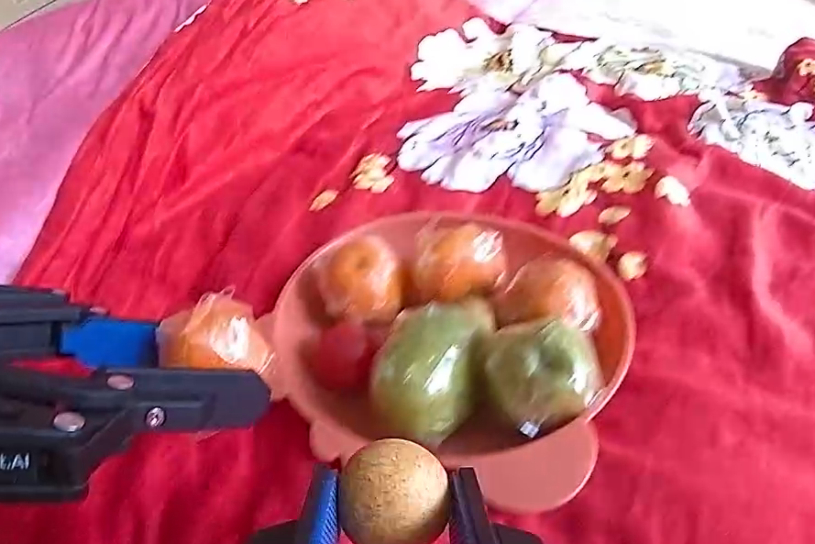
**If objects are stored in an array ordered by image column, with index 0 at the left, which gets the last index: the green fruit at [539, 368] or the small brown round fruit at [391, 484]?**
the green fruit

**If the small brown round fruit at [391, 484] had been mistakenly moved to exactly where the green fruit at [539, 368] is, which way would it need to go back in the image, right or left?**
left

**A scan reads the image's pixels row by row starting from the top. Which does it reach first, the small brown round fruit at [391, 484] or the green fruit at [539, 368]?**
the green fruit

